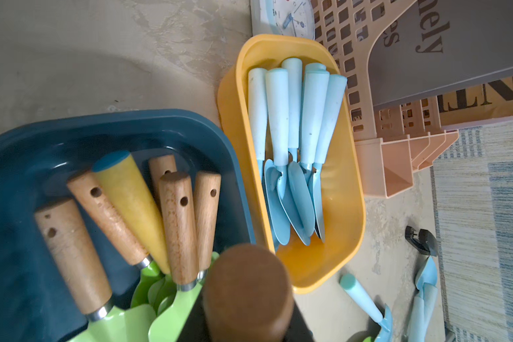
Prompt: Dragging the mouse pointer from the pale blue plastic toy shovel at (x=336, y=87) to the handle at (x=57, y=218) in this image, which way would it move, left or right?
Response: left

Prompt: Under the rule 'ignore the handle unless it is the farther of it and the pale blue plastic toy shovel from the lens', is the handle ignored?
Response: yes

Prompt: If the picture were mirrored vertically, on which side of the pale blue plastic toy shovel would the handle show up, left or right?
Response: left

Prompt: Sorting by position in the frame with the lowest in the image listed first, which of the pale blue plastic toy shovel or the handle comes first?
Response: the handle

